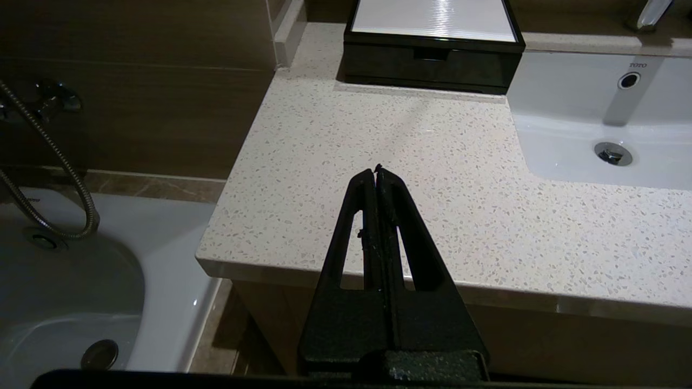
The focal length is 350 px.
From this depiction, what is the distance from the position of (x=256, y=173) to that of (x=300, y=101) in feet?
0.431

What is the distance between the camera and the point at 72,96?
57.5cm

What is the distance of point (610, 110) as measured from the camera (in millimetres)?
606

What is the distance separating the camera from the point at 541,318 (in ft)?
1.064

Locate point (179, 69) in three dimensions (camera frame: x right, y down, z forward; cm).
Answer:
(-24.6, -18.9, 51.5)

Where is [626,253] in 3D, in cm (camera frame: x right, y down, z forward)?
(24.6, 4.9, 30.1)

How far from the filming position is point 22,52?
0.526 metres

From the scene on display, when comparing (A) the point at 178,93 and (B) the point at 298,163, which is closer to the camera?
(B) the point at 298,163

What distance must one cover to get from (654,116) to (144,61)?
0.846m

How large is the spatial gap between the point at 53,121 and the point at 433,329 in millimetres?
807

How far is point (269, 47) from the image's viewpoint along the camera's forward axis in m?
0.473

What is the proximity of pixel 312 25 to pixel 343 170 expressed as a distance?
343 millimetres

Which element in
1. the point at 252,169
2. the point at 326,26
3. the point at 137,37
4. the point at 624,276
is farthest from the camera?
the point at 326,26

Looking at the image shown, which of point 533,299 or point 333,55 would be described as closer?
point 533,299

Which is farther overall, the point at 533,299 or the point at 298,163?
the point at 298,163

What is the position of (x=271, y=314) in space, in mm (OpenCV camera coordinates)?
(-87, 139, 409)

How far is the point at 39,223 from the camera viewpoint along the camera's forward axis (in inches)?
25.54

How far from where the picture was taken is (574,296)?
0.914 ft

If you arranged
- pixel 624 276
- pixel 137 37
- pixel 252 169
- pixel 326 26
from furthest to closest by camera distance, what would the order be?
pixel 326 26, pixel 137 37, pixel 252 169, pixel 624 276

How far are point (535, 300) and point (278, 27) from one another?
17.63 inches

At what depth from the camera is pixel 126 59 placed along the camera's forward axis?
513 mm

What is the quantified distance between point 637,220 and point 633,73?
378 mm

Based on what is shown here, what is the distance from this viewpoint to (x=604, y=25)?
1.884 feet
